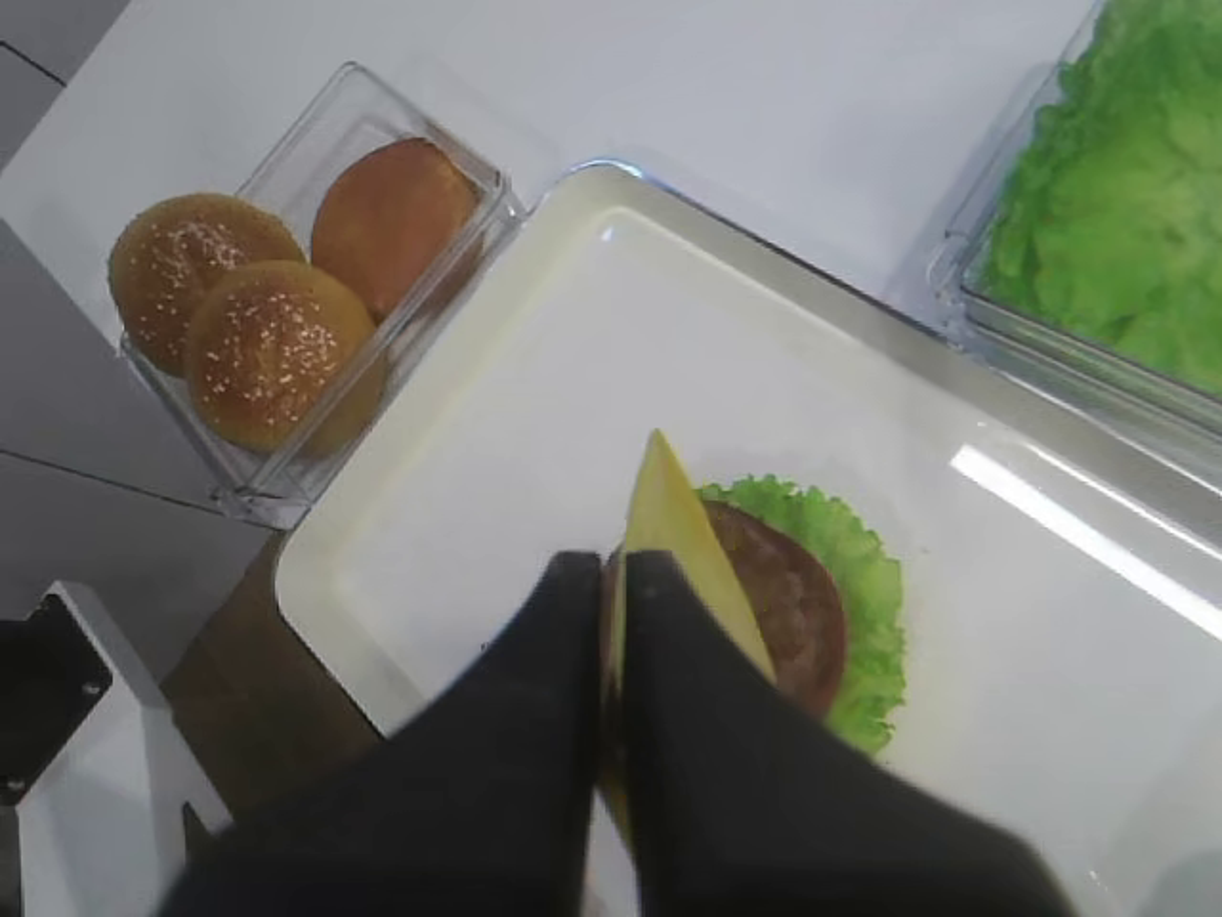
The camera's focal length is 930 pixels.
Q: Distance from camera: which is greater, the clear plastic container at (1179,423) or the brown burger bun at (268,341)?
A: brown burger bun
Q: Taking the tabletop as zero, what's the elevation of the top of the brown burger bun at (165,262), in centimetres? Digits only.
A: 7.7
